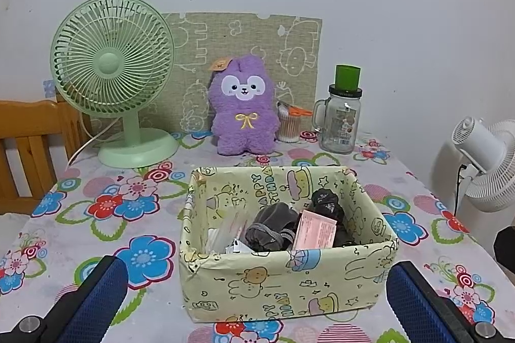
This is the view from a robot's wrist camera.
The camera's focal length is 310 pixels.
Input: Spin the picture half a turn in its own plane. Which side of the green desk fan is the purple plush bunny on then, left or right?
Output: left
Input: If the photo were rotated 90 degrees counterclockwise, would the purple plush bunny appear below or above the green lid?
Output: below
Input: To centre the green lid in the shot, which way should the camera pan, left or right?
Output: right
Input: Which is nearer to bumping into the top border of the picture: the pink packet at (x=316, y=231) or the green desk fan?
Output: the green desk fan
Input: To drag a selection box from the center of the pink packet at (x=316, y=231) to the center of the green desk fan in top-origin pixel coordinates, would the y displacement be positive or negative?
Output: negative
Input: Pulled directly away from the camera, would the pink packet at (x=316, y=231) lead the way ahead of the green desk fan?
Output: no
